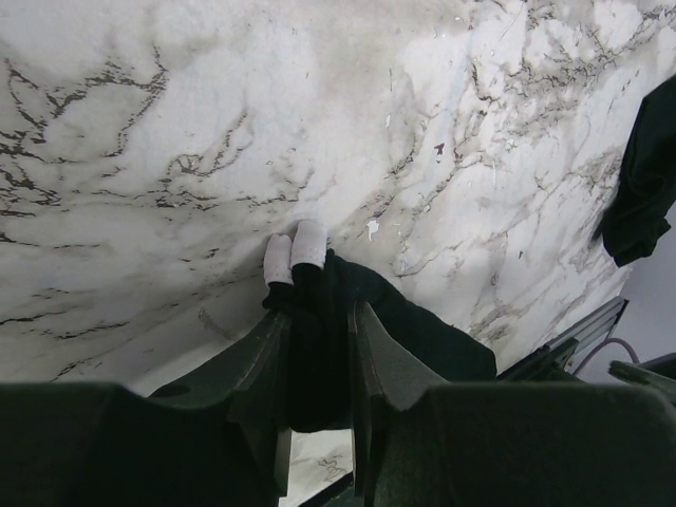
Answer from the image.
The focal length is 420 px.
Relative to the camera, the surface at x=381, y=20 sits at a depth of 13 centimeters.
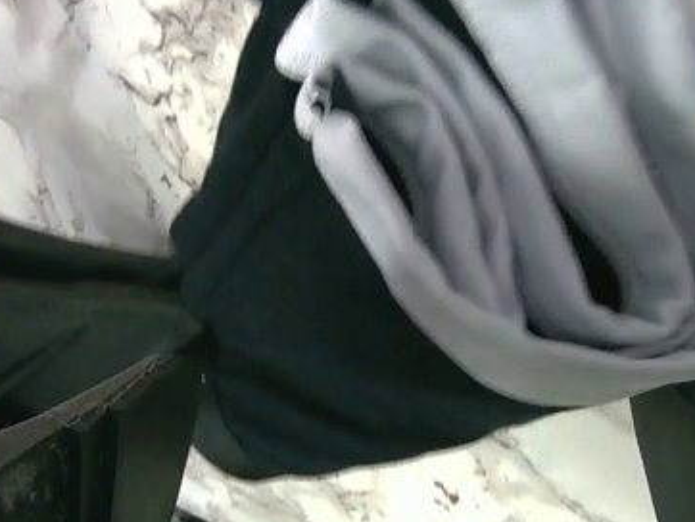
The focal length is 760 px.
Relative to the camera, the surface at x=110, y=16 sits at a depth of 23 centimeters.
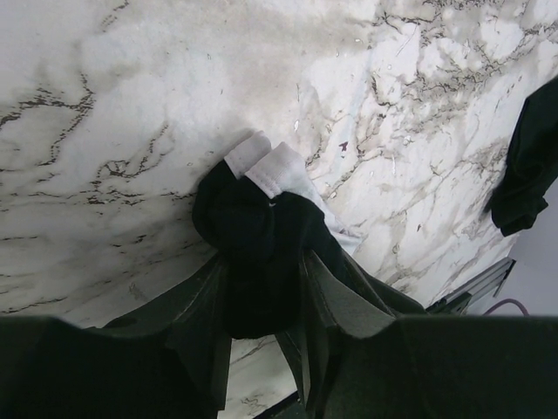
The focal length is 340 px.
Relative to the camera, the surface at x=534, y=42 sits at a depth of 28 centimeters.
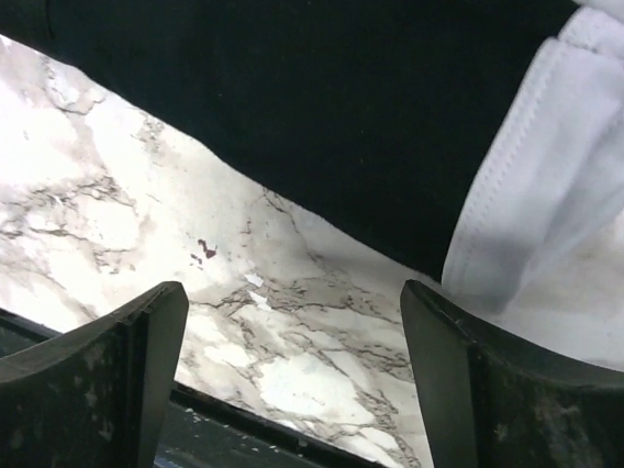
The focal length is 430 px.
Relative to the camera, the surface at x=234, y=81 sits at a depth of 13 centimeters.
